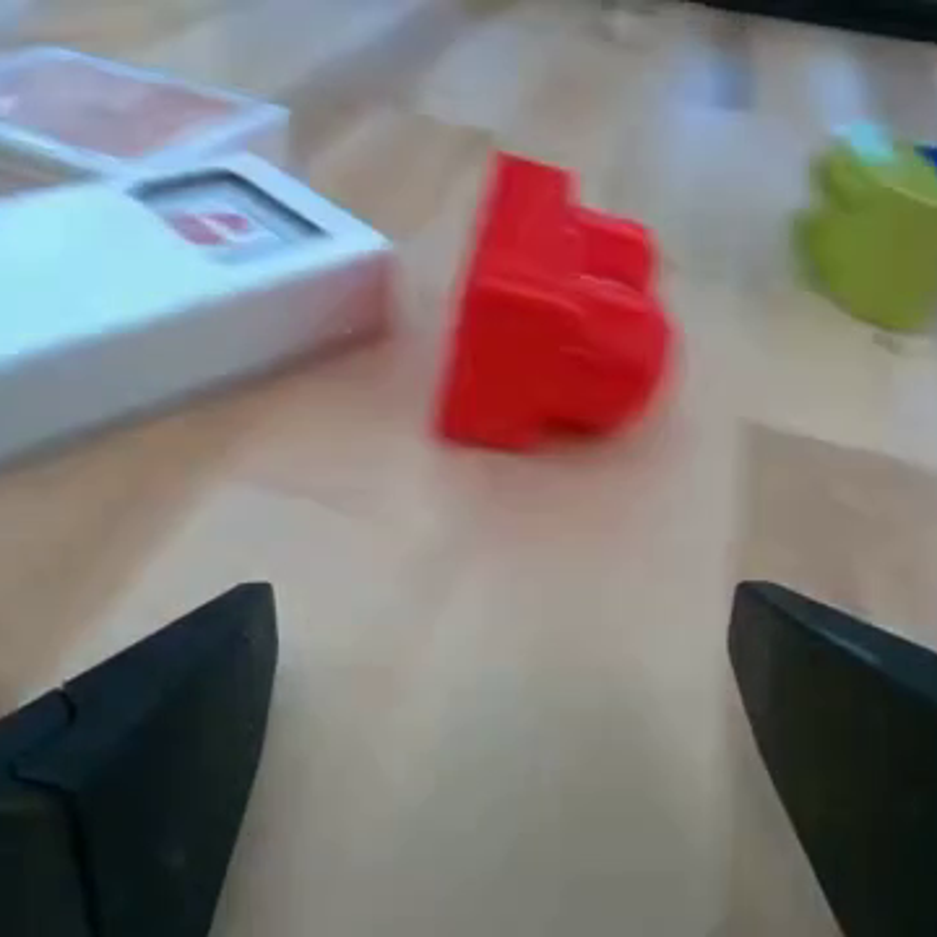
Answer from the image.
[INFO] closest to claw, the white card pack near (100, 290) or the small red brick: The small red brick
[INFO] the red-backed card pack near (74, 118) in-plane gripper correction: 4.1 inches left, then 2.7 inches up
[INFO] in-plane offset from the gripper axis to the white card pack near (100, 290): 2.8 inches left, then 1.4 inches up
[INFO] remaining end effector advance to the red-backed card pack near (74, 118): 5.4 inches
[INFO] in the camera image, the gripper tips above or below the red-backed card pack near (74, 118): Below
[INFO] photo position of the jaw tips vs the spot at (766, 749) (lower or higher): Higher
